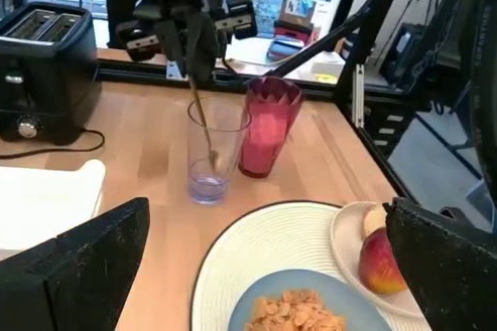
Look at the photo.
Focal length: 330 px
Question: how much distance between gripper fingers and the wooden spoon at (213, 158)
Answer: 34.0 centimetres

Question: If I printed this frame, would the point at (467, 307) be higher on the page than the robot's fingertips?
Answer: no

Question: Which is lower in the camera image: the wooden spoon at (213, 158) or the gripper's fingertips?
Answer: the gripper's fingertips

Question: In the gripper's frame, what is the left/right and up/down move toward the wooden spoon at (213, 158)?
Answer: left 4.0 centimetres, then down 10.4 centimetres

